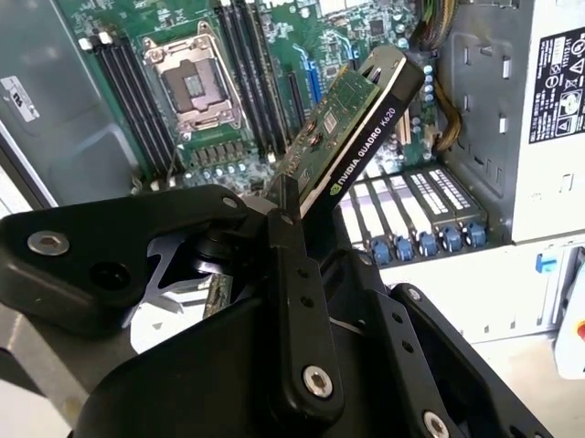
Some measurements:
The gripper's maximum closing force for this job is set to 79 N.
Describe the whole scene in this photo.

A black robotic gripper is holding a graphics card above an open computer chassis. Inside the chassis is a green circuit board with a metal-framed processor socket and long dark memory slots on both sides. A row of slot covers with blue tabs runs along one edge of the case.

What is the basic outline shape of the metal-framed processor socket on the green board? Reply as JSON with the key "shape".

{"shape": "rectangular"}

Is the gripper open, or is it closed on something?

Closed on something

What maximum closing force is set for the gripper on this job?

The maximum closing force is set to 79 N.

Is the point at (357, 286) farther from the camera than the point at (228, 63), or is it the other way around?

the point at (228, 63)

